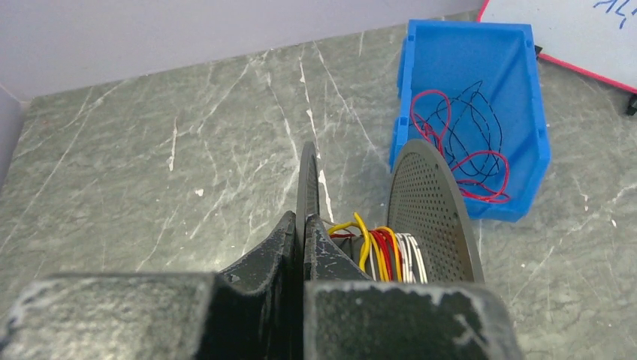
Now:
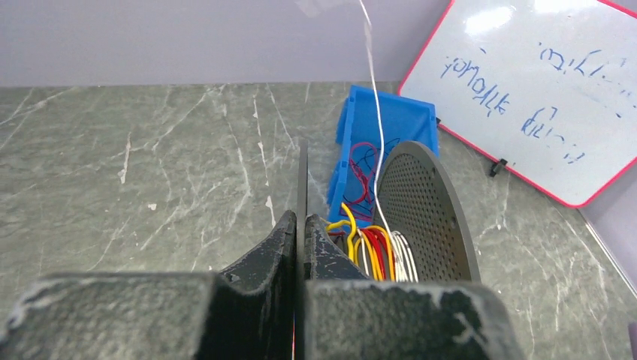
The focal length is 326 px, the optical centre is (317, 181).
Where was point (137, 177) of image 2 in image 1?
[184, 163]
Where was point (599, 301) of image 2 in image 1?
out of view
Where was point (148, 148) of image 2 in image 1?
[193, 131]
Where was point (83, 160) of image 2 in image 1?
[135, 151]
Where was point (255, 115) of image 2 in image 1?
[302, 80]
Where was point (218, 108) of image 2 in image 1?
[262, 78]
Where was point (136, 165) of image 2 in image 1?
[183, 150]
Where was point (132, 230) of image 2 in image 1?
[181, 218]
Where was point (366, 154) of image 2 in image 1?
[439, 107]
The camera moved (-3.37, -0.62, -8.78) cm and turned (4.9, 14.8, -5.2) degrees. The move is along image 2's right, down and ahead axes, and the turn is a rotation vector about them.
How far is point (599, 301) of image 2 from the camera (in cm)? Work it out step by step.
In image 1: out of view, so can't triangulate
Depth ≈ 54.2 cm
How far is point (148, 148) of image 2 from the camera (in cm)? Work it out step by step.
In image 1: (193, 131)
Lens distortion: small
Without the rotation = (193, 131) rotated by (-4.9, -14.8, 5.2) degrees = (91, 138)
Shift in x = 91 - 148 = -57 px
Pixels from centre = 91 - 317 = -226 px
Depth = (focal length * move right - pixels from centre * move ahead) / shift = (326 * (-3.37) - (-226) * (-8.78)) / (-57) = (-1098.62 - 1984.28) / (-57) = -3082.9 / (-57) = 54.1 cm
